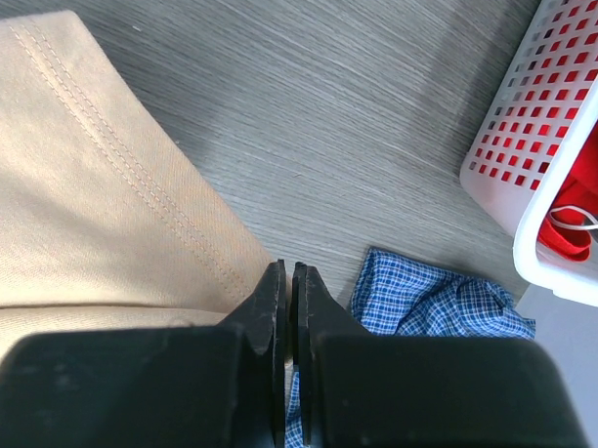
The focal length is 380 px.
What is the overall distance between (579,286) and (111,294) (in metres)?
0.273

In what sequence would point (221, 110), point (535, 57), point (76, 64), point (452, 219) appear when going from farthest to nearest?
point (452, 219)
point (535, 57)
point (221, 110)
point (76, 64)

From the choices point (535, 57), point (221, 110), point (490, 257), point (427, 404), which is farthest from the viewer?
point (490, 257)

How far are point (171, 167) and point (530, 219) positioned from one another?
18.4 centimetres

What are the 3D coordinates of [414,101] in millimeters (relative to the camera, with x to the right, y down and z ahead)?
(83, -88, 272)

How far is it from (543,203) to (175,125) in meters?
0.210

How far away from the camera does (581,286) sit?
24.5 centimetres

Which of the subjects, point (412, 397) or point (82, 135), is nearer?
point (412, 397)

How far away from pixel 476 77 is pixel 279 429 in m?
0.289

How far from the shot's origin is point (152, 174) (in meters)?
0.159

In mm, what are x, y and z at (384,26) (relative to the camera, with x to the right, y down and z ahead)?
(55, -127, 245)

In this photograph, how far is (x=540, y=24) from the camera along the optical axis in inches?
10.20

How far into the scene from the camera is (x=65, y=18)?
5.72 inches

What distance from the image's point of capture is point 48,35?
0.144 meters

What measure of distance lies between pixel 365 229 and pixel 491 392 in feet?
0.890

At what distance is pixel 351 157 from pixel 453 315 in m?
0.155

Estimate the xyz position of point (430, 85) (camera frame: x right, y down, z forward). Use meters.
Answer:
(0.094, -0.099, 0.272)

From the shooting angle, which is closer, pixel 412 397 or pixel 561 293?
pixel 412 397

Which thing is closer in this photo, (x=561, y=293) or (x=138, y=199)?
(x=138, y=199)

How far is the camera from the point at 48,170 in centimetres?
14.4

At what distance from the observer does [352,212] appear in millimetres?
290

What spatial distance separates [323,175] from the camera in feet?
0.885

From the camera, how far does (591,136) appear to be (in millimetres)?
230
